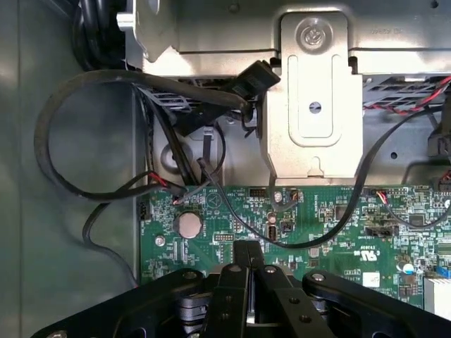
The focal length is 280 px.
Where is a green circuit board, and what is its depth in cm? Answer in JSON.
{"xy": [381, 255], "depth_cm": 21.8}
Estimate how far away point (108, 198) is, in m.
0.136
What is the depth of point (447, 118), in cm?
15.9
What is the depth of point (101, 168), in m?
0.169
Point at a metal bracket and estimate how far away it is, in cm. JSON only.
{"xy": [312, 110], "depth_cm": 14.0}
